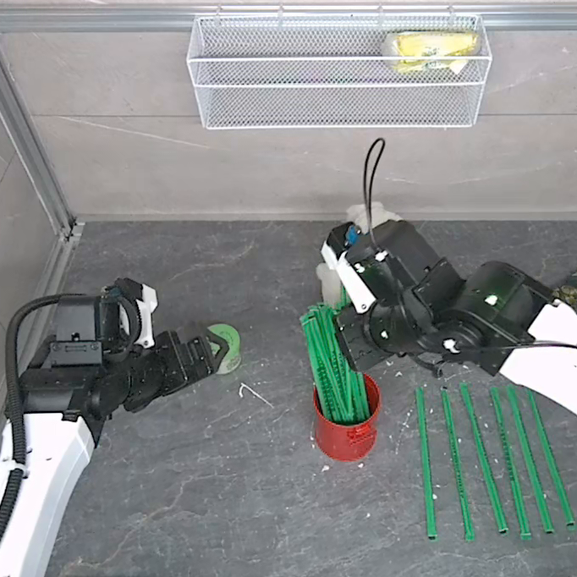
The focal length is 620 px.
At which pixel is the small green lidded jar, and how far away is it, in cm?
(227, 332), 100.3 cm
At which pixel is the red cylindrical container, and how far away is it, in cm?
(345, 442), 85.3 cm
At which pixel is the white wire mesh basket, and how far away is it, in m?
(422, 70), 0.908 m
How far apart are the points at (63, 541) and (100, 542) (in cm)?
5.1
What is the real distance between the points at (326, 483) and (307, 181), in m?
0.58
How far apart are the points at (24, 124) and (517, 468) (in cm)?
98.9
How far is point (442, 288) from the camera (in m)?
0.54
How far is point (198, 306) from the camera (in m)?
1.10
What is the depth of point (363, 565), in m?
0.82
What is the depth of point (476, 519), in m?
0.86
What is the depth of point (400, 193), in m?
1.23
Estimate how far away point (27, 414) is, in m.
0.53
